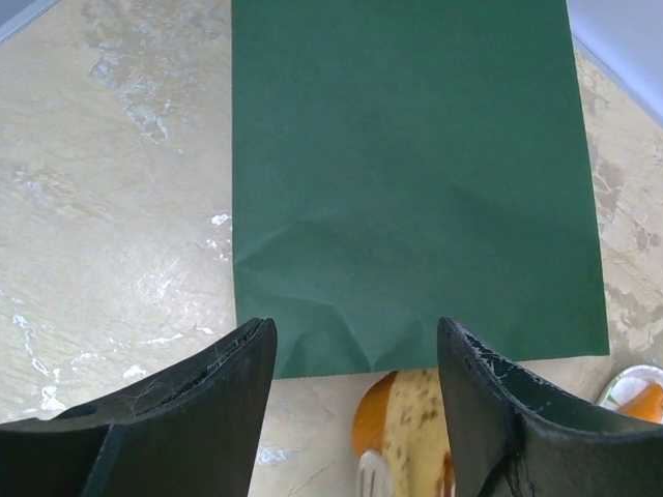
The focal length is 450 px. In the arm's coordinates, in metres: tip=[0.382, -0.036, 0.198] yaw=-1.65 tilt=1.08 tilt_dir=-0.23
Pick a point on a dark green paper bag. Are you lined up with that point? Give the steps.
Dark green paper bag: at (414, 217)
Going straight down, the gripper lands at: (299, 339)
Error right in the image ≈ 0.058 m
Error up in the image ≈ 0.072 m
Image right, in the arm's axes = (cos(yaw), sin(yaw)) = (cos(-1.65), sin(-1.65)) = (-0.079, -0.997)
Image up, in the arm's axes = (-sin(yaw), cos(yaw)) = (0.997, -0.079)
Move = error right · image right + error up · image up = 0.058 · (-0.079, -0.997) + 0.072 · (0.997, -0.079) = (0.067, -0.064) m
New position = tip + move = (0.382, -0.036) + (0.067, -0.064) = (0.449, -0.100) m
Length of the move = √(0.067² + (-0.064)²) = 0.093 m
Lined up (within 0.02 m)? 0.093 ≥ 0.02, so no
